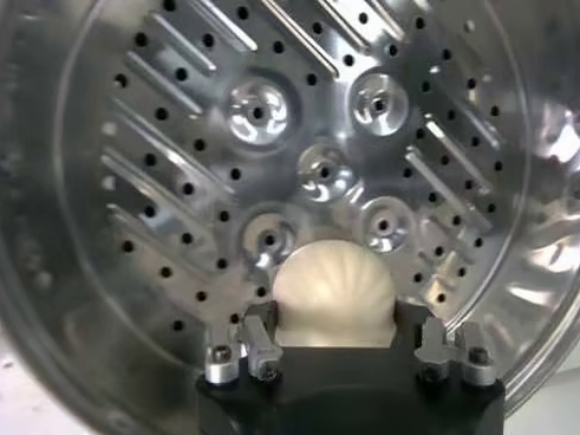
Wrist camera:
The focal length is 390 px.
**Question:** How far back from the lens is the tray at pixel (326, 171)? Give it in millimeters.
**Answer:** Approximately 237 millimetres

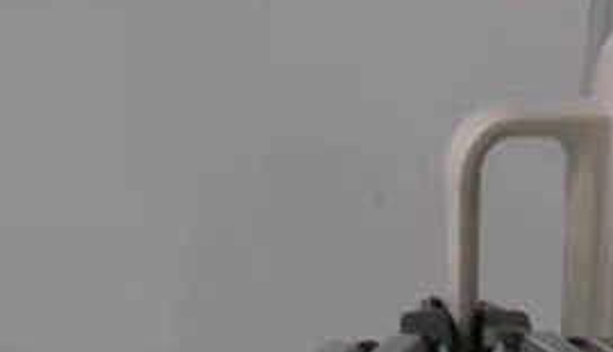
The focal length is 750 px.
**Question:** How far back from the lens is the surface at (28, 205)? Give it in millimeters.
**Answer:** Approximately 544 millimetres

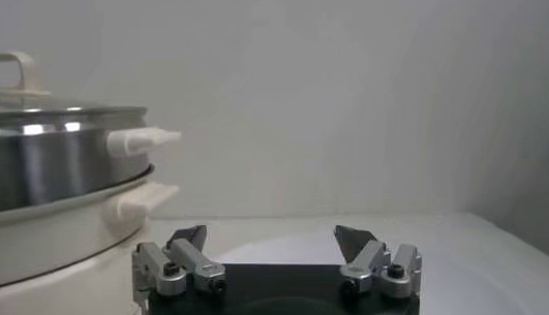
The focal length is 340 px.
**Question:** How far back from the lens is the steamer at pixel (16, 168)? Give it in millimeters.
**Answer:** Approximately 242 millimetres

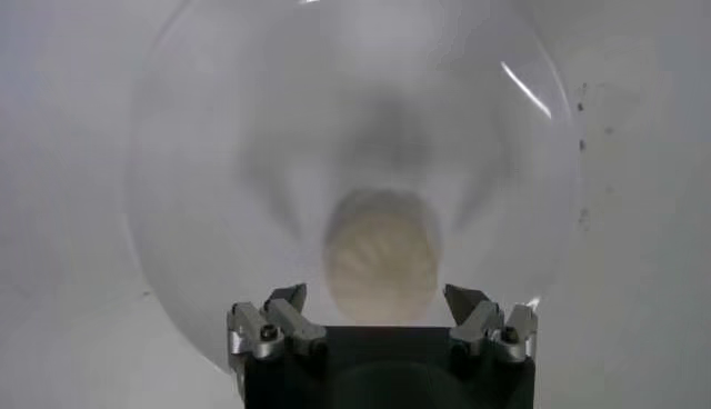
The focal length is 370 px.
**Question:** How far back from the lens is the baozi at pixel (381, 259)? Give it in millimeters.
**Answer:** Approximately 270 millimetres

